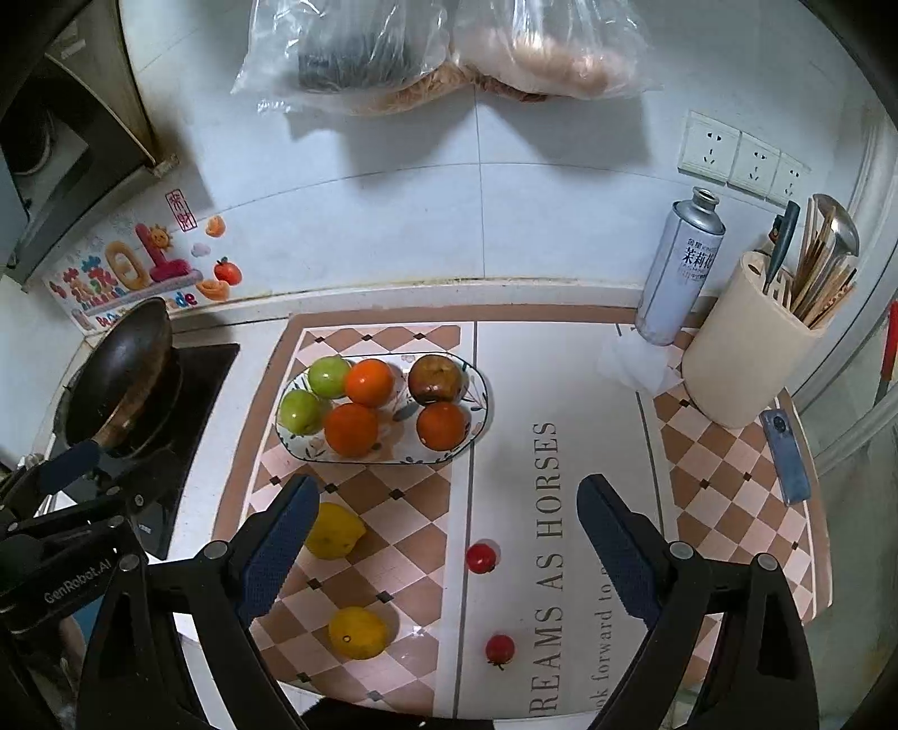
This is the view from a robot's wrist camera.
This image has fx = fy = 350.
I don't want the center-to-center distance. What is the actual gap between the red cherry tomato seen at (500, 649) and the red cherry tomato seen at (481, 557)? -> around 69 mm
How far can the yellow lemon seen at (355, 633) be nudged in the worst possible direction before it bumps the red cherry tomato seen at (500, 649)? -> around 92 mm
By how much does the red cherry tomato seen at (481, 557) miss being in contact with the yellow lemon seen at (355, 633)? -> around 100 mm
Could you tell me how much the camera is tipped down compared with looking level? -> around 52 degrees
